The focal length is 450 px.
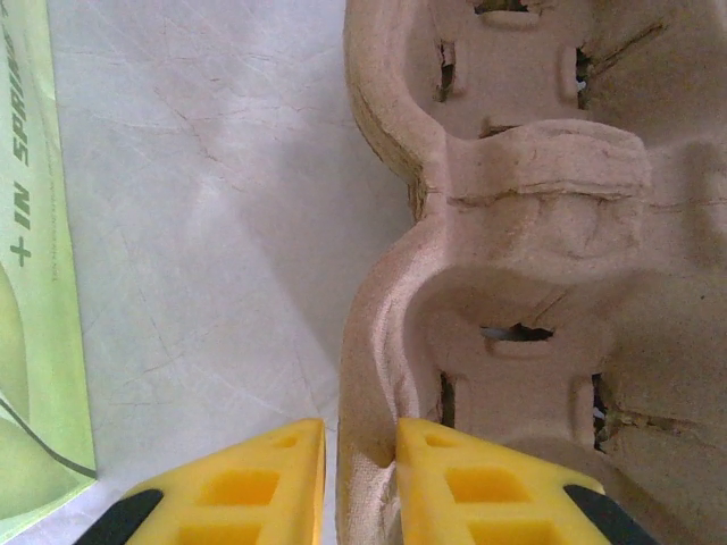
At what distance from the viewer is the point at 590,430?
0.410ft

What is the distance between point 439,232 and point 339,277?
2.35 inches

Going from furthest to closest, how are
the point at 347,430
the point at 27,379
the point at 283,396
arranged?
the point at 283,396 → the point at 27,379 → the point at 347,430

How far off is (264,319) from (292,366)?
0.018 metres

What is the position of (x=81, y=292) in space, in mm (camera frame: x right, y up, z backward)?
(-94, -6, -150)

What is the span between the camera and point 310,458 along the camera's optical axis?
0.073 metres

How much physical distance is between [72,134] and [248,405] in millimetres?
114

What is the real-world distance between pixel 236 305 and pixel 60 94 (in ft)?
0.329

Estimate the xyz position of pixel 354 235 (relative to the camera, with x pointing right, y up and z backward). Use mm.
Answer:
(-1, 13, -157)

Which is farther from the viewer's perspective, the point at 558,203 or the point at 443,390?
the point at 443,390

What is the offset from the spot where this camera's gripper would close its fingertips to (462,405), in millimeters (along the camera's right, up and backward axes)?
(31, -4, -40)

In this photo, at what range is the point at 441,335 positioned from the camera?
13.2 cm

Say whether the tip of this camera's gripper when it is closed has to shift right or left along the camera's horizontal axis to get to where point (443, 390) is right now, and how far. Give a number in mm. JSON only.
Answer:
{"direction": "right", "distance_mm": 25}

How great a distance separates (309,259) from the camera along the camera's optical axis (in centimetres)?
15.5

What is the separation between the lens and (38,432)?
11.7 cm

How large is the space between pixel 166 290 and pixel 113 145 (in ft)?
0.183

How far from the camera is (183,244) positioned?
0.154m

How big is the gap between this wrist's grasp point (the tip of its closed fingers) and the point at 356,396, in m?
0.010

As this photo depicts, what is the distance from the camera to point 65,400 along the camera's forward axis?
13.2 centimetres

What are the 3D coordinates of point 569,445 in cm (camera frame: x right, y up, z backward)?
(6.1, -5.0, -12.8)

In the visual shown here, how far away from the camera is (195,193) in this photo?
0.156 metres

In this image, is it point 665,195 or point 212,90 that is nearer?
point 665,195

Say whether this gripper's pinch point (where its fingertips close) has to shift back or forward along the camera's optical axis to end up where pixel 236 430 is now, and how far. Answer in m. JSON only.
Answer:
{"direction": "forward", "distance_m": 0.054}

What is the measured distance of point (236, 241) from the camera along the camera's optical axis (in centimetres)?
15.5

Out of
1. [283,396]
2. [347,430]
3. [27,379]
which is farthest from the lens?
[283,396]

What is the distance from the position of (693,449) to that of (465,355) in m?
0.058
